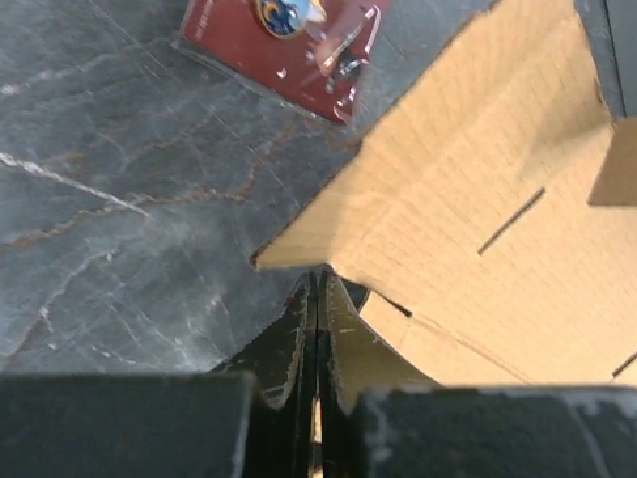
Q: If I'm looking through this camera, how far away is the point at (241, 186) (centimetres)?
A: It's about 17.0 cm away.
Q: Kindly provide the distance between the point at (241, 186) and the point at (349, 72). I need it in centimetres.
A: Looks like 5.9 cm.
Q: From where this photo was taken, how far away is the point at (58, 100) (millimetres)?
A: Depth: 138 mm.
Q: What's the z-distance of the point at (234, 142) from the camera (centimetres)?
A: Around 16.7 cm.
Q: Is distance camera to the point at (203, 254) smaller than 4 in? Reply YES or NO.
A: NO
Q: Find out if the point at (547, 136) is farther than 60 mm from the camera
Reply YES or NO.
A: YES
